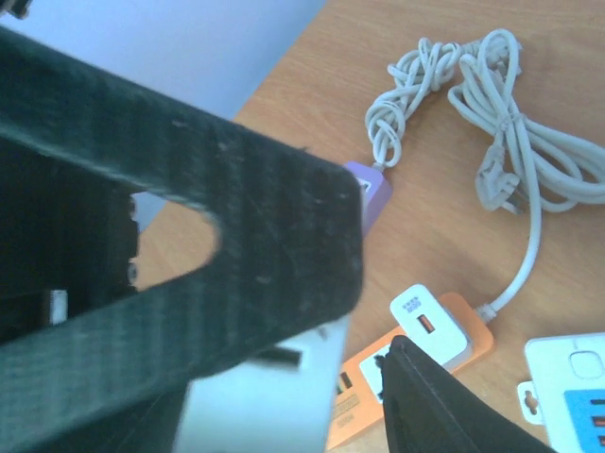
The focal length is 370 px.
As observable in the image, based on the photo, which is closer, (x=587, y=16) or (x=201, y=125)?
(x=201, y=125)

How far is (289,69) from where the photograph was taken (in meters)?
0.524

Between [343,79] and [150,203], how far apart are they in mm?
344

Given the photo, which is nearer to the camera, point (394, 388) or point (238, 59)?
point (394, 388)

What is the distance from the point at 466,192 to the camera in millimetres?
337

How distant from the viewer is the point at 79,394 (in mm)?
33

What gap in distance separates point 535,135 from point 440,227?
0.109 metres

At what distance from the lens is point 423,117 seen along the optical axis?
0.388m

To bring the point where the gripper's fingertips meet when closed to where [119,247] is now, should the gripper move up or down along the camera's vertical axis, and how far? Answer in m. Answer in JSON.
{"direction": "up", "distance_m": 0.027}

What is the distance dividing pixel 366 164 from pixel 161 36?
0.319 metres

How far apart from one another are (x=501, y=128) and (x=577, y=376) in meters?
0.196

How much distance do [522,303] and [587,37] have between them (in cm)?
25.5

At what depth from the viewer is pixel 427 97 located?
39.5 cm

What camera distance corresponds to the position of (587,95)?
31.7 cm

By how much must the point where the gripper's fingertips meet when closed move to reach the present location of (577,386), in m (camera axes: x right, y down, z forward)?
(0.171, 0.067, 0.132)

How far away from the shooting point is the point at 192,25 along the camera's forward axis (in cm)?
49.6

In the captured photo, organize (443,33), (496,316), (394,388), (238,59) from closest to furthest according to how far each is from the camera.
1. (394,388)
2. (496,316)
3. (443,33)
4. (238,59)

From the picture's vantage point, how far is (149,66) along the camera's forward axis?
0.489 m

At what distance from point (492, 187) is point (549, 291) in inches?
3.52

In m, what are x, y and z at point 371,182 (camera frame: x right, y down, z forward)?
(0.068, -0.039, 0.354)

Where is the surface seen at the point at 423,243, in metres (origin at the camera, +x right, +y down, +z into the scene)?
(0.112, 0.018, 0.339)

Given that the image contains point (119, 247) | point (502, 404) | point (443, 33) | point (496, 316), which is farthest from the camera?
point (443, 33)

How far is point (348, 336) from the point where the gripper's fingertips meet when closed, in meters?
0.259

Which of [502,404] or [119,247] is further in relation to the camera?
[502,404]

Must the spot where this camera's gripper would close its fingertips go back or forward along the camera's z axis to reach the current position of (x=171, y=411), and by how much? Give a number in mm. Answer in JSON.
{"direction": "back", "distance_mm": 33}

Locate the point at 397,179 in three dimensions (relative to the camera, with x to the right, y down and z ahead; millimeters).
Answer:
(99, -45, 376)

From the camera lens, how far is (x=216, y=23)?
0.514 meters
